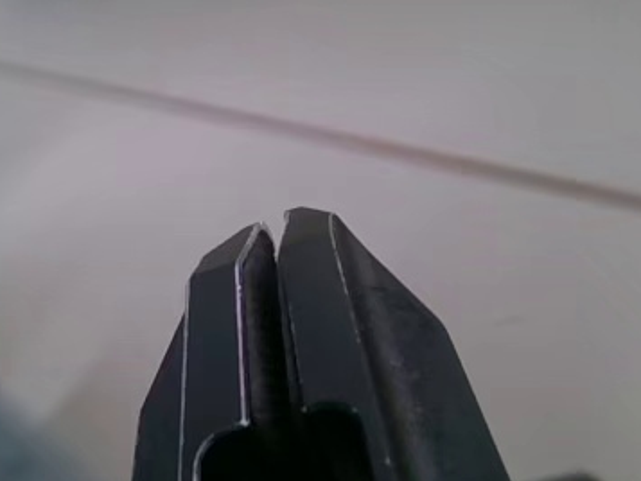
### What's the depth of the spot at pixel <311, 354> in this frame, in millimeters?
67

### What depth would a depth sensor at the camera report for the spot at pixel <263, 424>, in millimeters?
64

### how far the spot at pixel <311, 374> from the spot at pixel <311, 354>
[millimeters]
2

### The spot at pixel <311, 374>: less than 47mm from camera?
No.

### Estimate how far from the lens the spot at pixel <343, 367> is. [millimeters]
65

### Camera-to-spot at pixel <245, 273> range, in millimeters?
78

